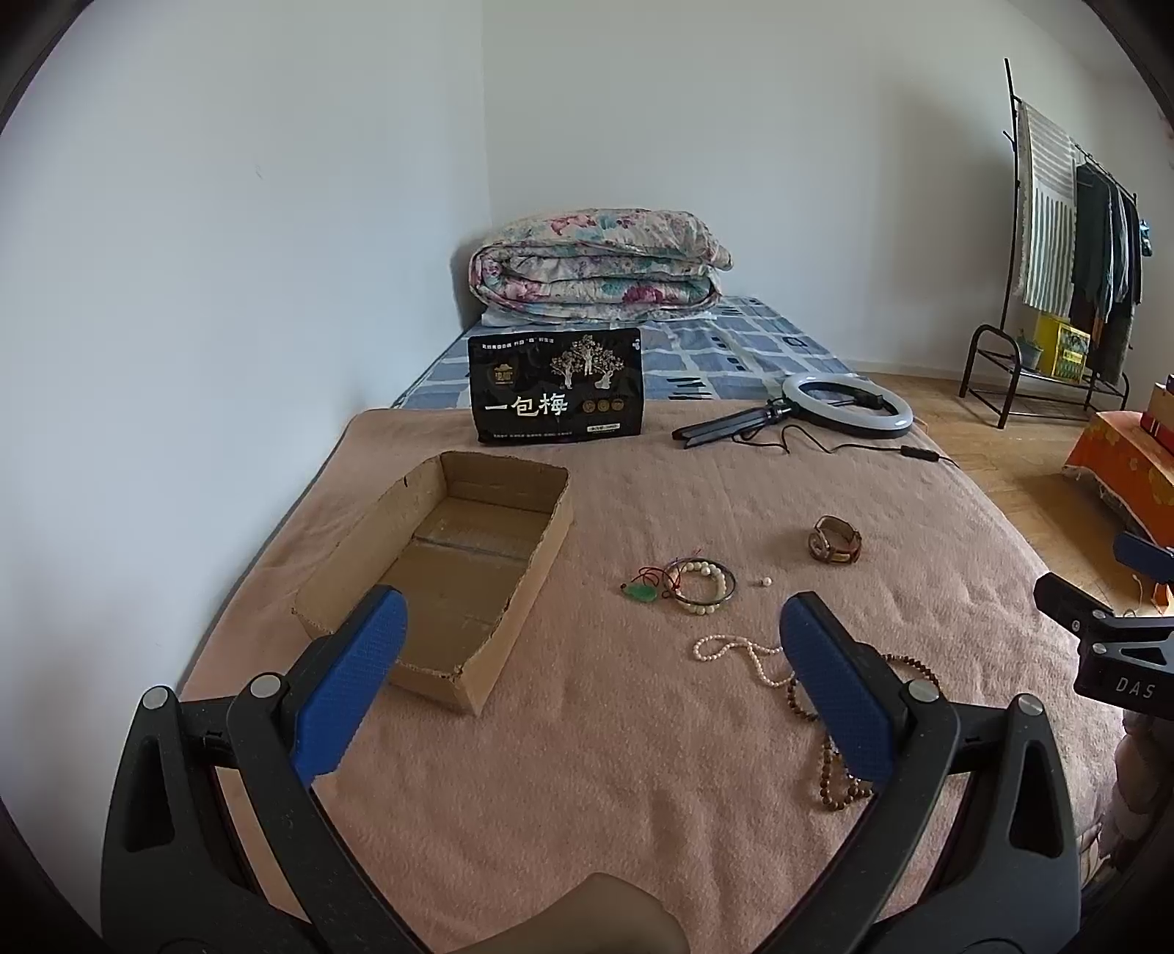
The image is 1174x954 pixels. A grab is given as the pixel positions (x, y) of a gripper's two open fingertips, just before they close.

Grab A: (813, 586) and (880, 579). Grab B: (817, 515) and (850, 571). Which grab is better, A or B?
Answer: B

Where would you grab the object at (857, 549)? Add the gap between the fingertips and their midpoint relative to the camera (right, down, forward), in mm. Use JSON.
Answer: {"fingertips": [[802, 531], [867, 556]], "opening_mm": 78, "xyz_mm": [256, 85, 416]}

